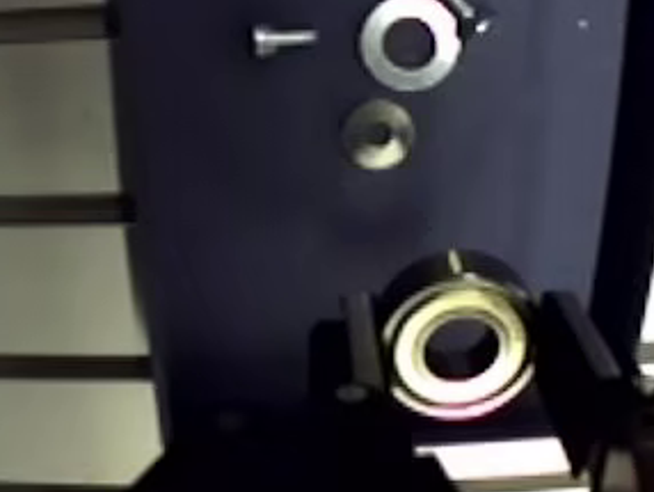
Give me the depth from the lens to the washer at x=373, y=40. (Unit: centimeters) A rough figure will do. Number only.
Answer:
20
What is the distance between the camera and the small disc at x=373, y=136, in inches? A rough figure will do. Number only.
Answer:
8
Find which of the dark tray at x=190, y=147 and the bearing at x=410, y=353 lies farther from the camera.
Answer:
dark tray
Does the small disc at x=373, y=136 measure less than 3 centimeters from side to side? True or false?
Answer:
True.
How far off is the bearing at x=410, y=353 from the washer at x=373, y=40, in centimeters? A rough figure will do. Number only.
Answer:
7
